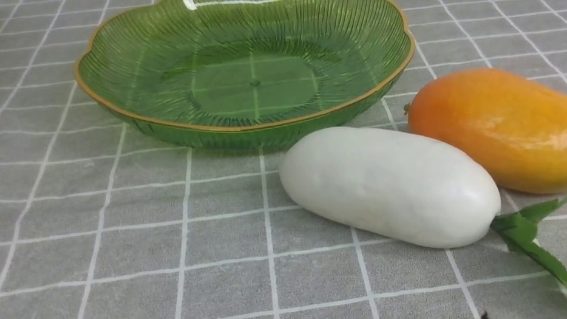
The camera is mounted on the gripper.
### Which half, bottom or top, does the white radish occupy after the frame is given a three-quarter turn clockwise?
top

### Suppose a fan blew on the white radish from the side that faces away from the centre of the picture. Which way would it get pushed, left or right?
left

